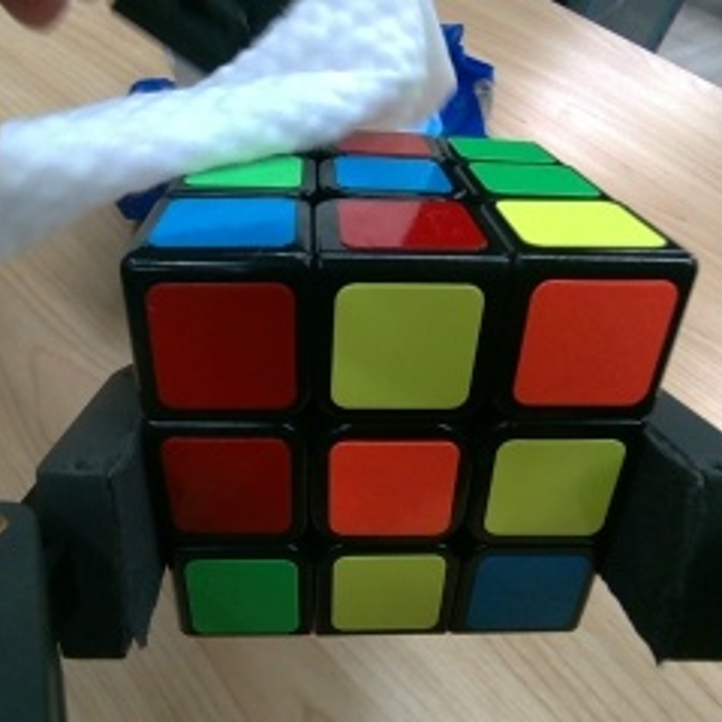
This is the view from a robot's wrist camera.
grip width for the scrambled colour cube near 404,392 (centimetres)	6
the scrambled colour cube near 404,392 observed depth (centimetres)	7
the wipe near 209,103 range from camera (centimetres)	11
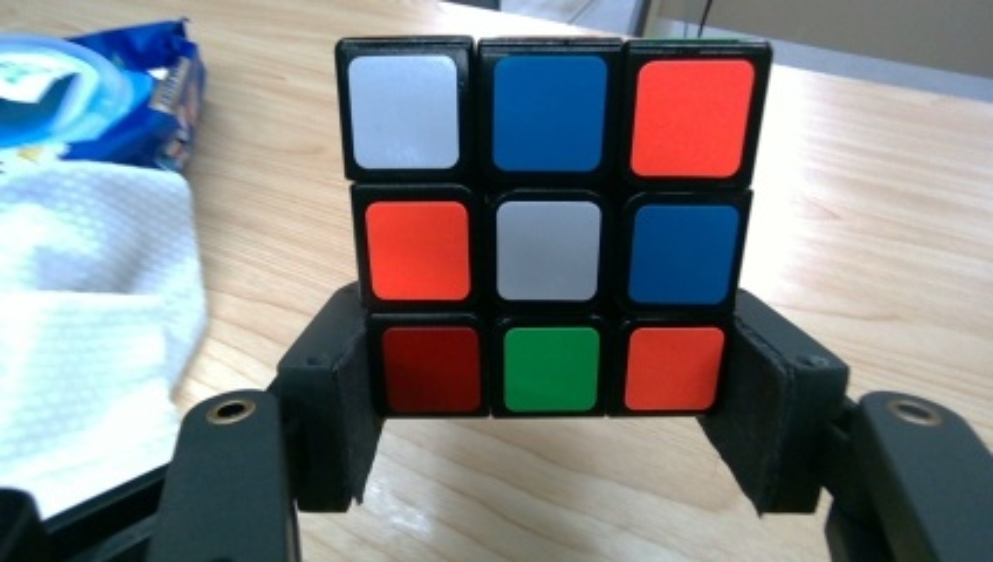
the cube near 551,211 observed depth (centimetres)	7
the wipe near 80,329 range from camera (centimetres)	15
